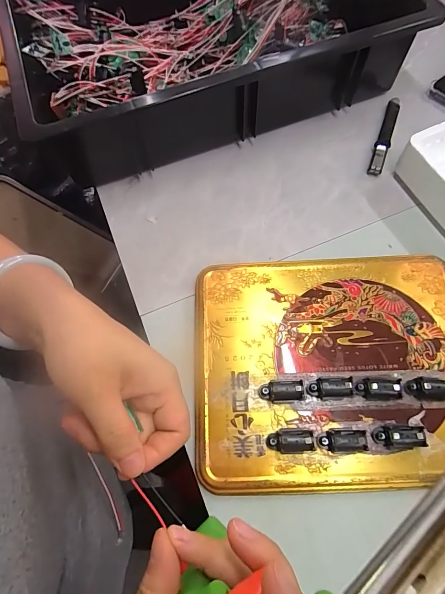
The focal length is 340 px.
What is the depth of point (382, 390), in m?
0.261
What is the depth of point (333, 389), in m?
0.264
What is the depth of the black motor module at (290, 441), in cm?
25.8
